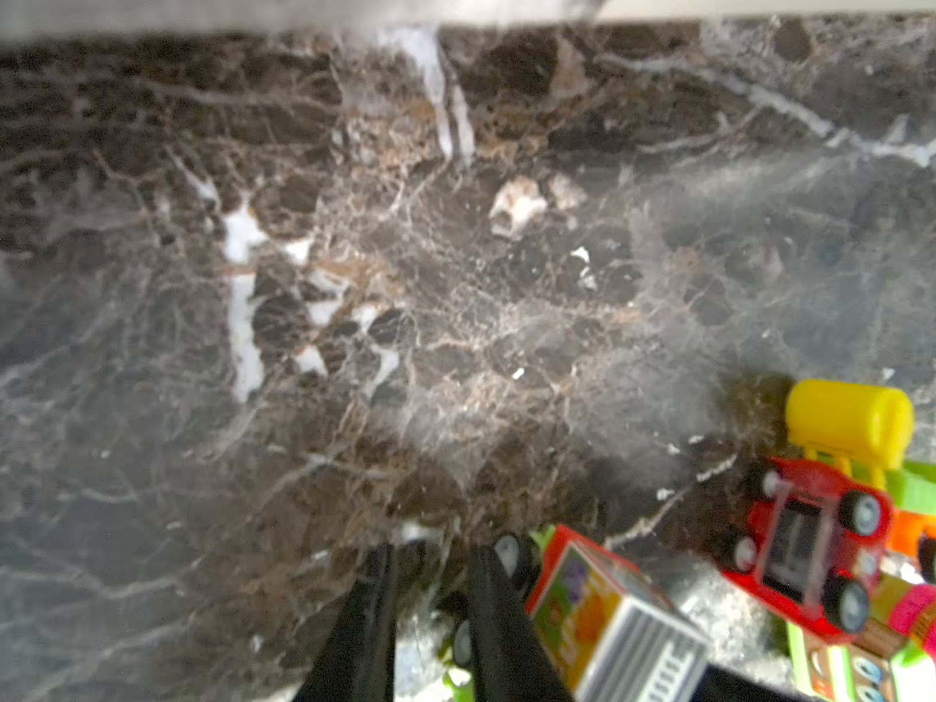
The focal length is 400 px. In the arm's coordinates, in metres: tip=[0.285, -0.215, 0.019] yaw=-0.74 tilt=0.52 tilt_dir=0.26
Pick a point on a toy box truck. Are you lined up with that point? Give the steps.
Toy box truck: pixel (611, 627)
Going straight down, the gripper lands at: (426, 549)
Gap right in the picture ≈ 0.023 m
Gap up in the picture ≈ 0.002 m
Picture right, in the arm's axes = (cos(yaw), sin(yaw)) = (cos(-0.74), sin(-0.74)) = (0.738, -0.674)
Picture up, in the arm's axes = (-sin(yaw), cos(yaw)) = (0.674, 0.738)
Move = gap right * picture right + gap up * picture up = 0.023 * (0.738, -0.674) + 0.002 * (0.674, 0.738) = (0.018, -0.014) m
Target = tip + move = (0.285, -0.215) + (0.018, -0.014) = (0.303, -0.229) m
Distance to move = sqrt(0.018^2 + (-0.014)^2) = 0.023 m
Lined up (within 0.02 m)? 0.023 >= 0.02, so no
